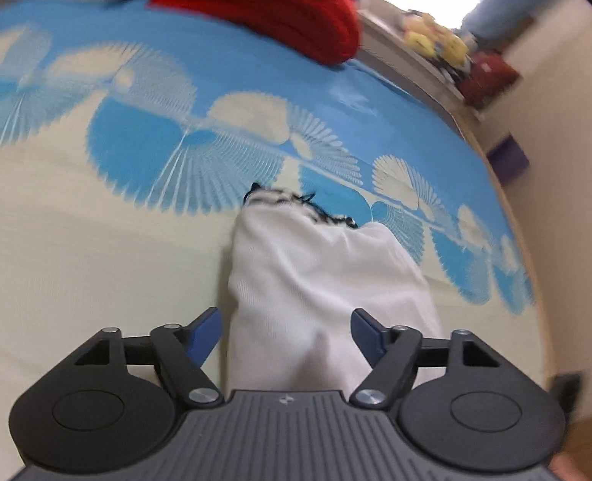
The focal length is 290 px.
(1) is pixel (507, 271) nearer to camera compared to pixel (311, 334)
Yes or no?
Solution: no
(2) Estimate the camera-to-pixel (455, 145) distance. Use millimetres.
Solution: 923 millimeters
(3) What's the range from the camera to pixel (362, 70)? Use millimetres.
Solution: 778 millimeters
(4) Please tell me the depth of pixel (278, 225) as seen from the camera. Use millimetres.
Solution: 204 millimeters
